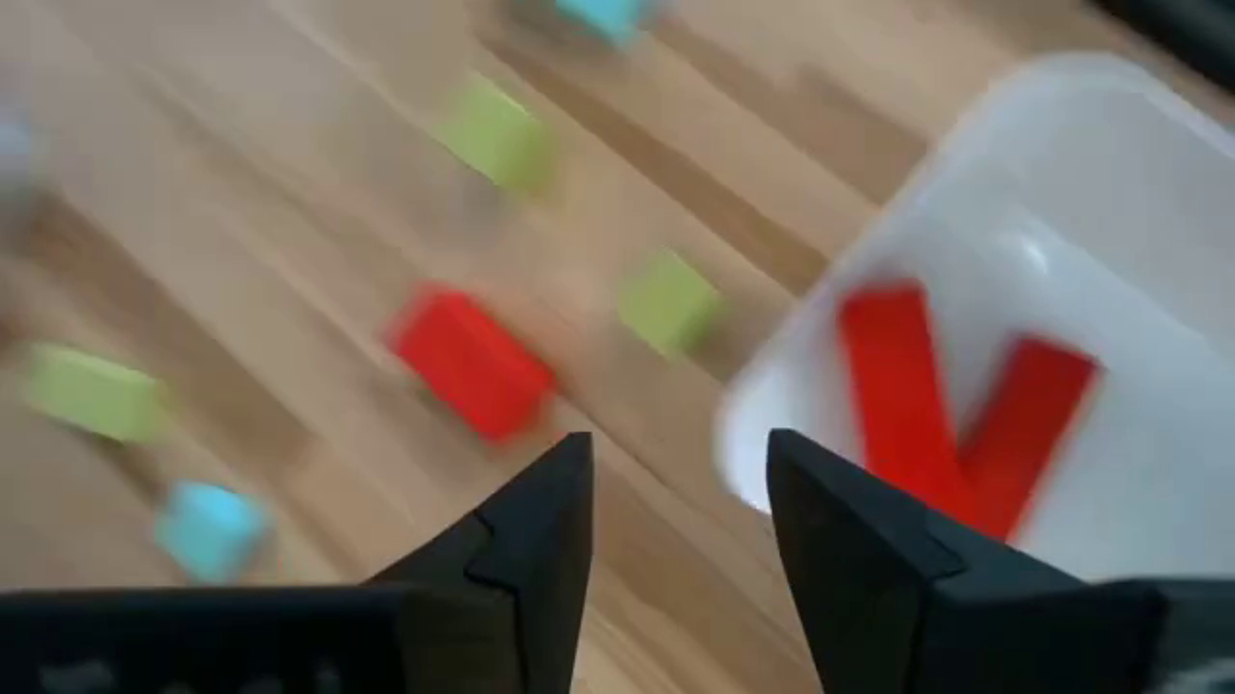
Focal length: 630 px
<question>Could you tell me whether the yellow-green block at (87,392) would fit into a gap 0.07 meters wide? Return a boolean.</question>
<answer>true</answer>
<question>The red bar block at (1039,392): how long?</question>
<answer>0.064 meters</answer>
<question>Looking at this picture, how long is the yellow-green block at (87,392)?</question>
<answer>0.064 meters</answer>
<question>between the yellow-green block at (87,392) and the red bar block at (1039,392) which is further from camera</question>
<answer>the yellow-green block</answer>
